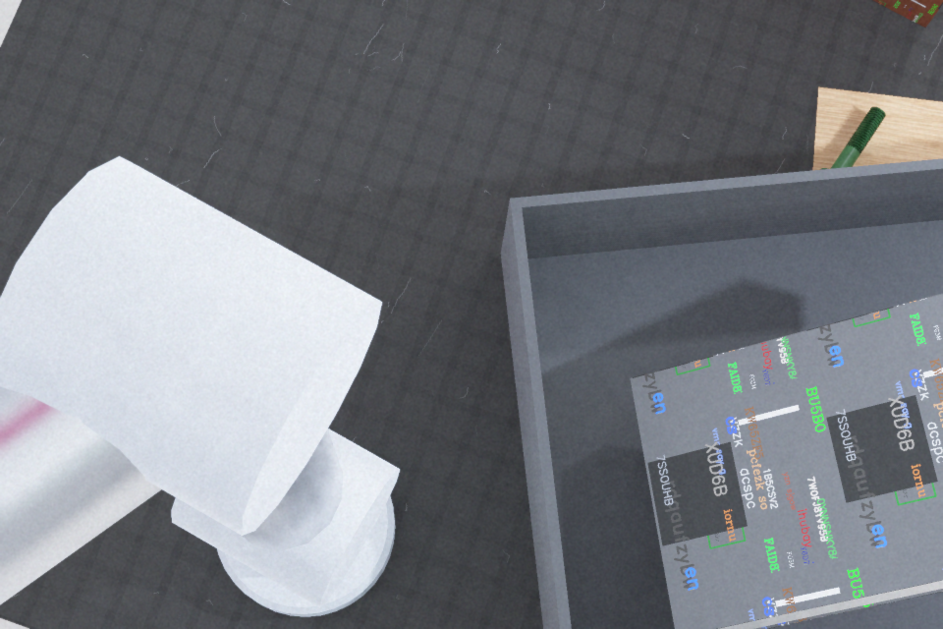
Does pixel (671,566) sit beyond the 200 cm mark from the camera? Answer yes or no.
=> No.
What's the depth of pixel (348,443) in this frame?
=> 86.1 cm.
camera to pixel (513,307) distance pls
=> Pixel (513,307) sits about 101.3 cm away.
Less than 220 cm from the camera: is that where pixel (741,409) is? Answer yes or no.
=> Yes.
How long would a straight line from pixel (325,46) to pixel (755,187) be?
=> I get 32.6 cm.
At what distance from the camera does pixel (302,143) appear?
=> Roughly 109.1 cm.
